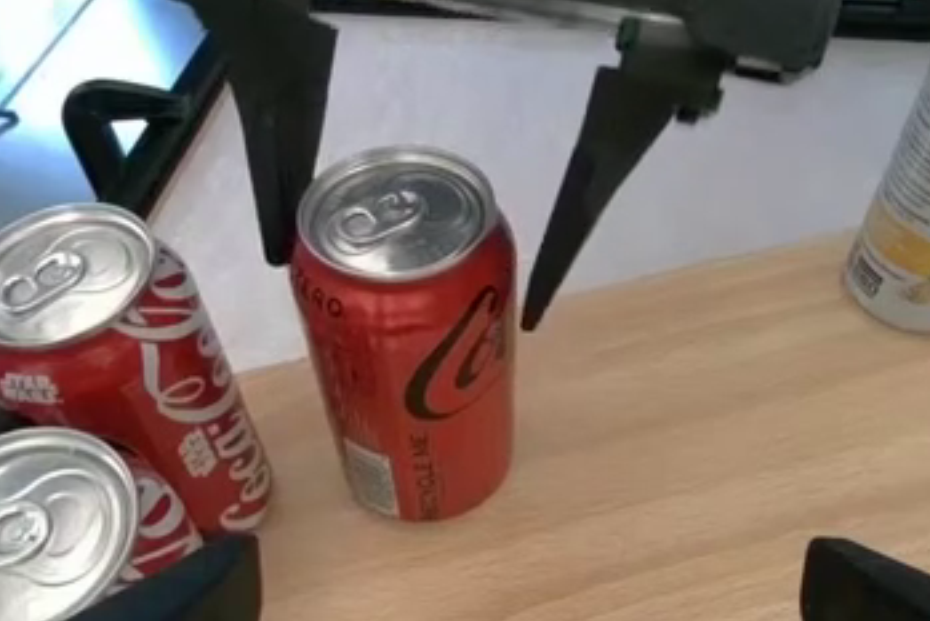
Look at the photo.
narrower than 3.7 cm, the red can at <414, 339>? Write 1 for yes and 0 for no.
0
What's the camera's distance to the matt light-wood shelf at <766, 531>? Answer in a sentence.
The camera sees the matt light-wood shelf at <766, 531> at a depth of 30.2 cm.
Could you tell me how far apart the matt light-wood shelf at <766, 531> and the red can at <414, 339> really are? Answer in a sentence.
The segment joining the matt light-wood shelf at <766, 531> and the red can at <414, 339> has a length of 15.4 cm.
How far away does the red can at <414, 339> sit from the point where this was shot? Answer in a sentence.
By my estimate, the red can at <414, 339> is 23.1 cm from the camera.
